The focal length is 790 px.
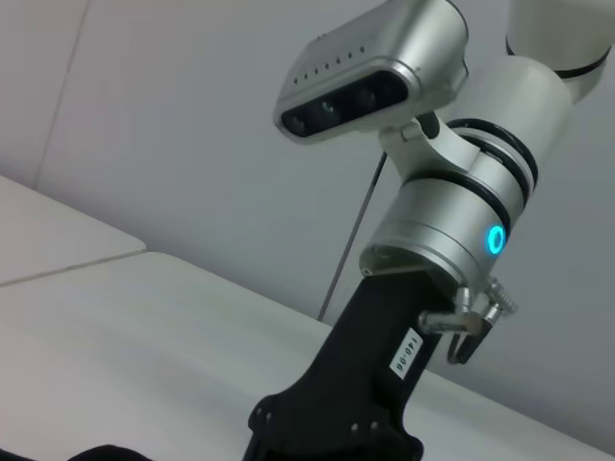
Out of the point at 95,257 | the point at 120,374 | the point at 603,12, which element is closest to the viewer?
the point at 603,12

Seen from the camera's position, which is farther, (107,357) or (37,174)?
(37,174)

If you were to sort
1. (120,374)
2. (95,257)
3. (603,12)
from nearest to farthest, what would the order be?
(603,12) < (120,374) < (95,257)

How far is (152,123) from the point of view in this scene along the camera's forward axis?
2.906 feet

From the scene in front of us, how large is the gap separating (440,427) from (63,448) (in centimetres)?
35.2

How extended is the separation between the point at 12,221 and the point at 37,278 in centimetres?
14.1

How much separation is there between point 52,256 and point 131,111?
22.4 cm

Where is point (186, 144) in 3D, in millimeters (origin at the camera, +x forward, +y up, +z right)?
(881, 95, -134)

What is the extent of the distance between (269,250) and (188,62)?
220mm

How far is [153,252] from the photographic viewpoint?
0.867m

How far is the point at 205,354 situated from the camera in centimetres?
64.5

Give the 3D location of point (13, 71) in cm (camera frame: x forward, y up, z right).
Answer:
(91.1, 17.9, -33.0)

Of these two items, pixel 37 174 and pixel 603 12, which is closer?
pixel 603 12

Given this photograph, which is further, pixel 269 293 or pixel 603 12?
pixel 269 293

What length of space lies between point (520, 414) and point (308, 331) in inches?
9.05

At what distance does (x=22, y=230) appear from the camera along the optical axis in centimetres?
77.3

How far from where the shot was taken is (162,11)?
0.864 metres

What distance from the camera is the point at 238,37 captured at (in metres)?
0.850

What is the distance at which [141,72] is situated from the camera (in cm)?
88.0

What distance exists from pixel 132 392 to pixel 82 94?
465 mm

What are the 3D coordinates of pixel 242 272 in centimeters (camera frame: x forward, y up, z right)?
(88.8, -4.7, -7.3)

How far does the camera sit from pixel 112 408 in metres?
0.505

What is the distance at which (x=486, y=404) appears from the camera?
0.786m
